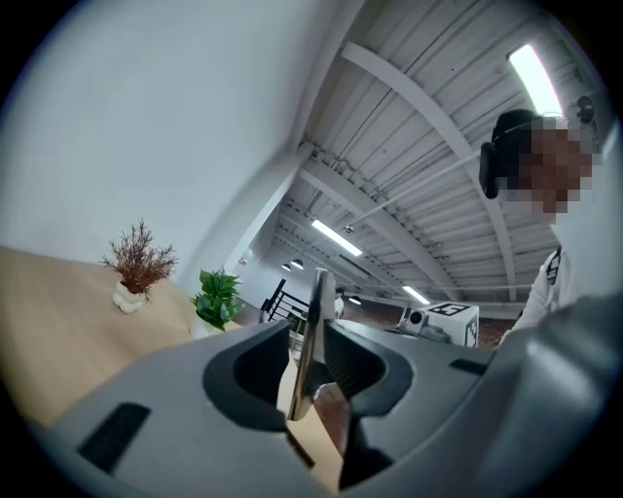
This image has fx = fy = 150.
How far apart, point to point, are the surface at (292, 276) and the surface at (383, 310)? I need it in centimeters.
323.0 cm
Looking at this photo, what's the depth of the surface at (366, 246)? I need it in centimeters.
369.1 cm
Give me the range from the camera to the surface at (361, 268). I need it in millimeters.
4214 mm
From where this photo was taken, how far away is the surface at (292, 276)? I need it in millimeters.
4251 mm
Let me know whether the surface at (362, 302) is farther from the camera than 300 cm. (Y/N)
Y
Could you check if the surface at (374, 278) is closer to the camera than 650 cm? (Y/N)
Y
